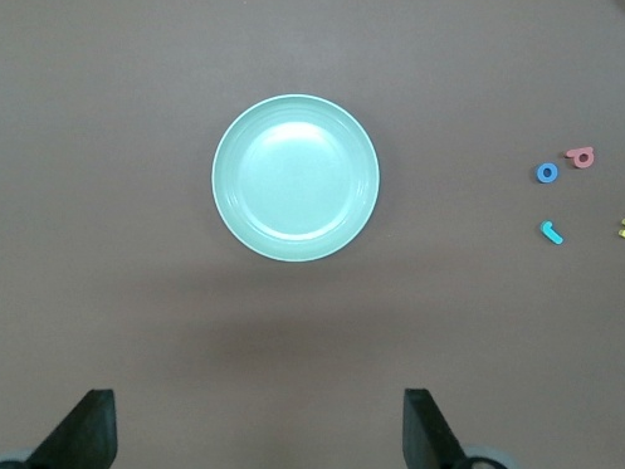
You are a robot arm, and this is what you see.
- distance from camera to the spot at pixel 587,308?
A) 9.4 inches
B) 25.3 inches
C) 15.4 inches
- B
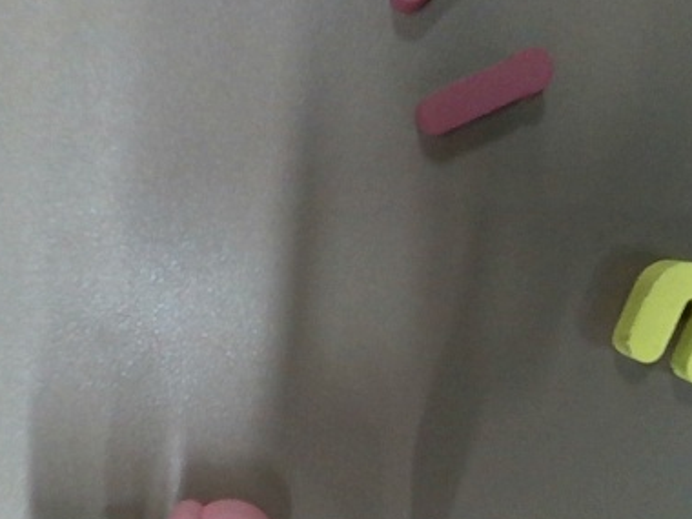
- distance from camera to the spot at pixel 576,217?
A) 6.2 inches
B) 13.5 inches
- A
